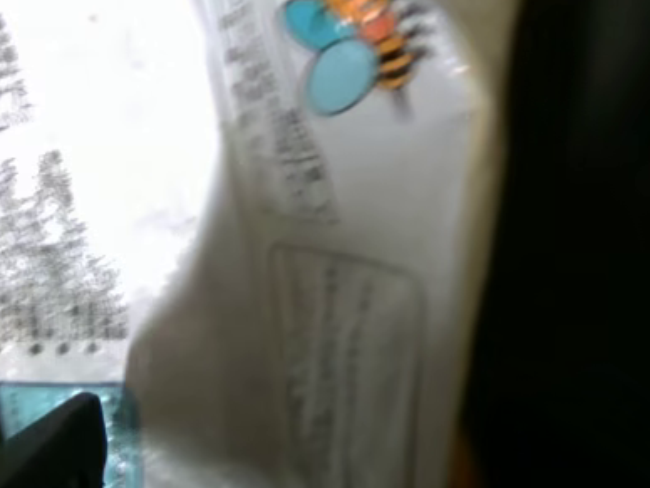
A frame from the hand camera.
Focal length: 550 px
[request] I want to know how far point [20, 114] is from point [17, 456]. [millimeters] No need to be exact.
[reply] 51 millimeters
[request] Point [541, 190] is how far from the camera? [millimeters] No need to be exact.
[reply] 103 millimeters
[request] 30 millimeters: is point [17, 456] farther than that from the camera? Return a boolean.
[reply] true
[request] Taking depth into account, what's the distance between point [30, 208] and point [17, 327]? [millimeters] No need to be exact.
[reply] 23 millimeters
